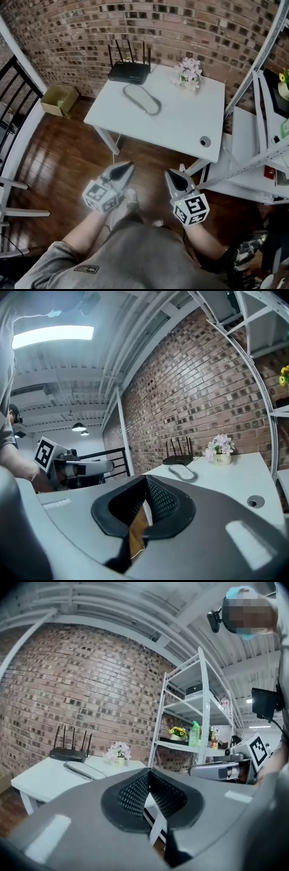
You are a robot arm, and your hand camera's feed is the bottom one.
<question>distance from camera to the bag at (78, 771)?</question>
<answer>roughly 35.4 cm</answer>
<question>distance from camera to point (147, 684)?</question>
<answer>roughly 101.7 cm</answer>
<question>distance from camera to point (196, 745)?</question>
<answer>roughly 62.5 cm</answer>
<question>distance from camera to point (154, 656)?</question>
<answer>roughly 108.6 cm</answer>
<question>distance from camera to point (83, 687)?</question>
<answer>roughly 70.3 cm</answer>
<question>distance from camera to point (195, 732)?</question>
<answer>roughly 65.3 cm</answer>
